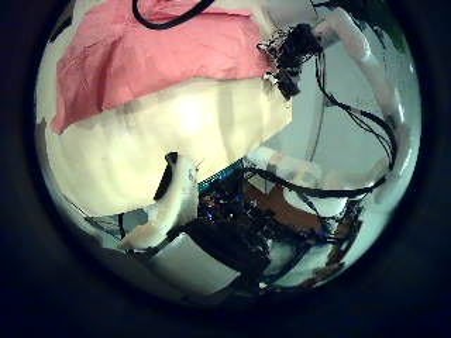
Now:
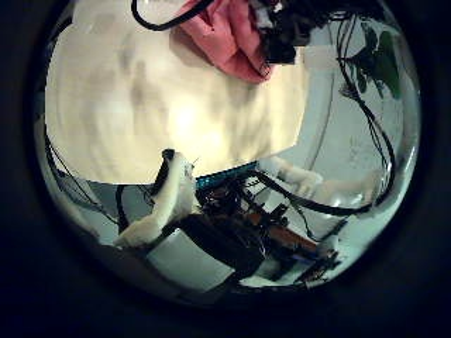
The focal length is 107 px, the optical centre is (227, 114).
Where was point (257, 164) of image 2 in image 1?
[247, 158]
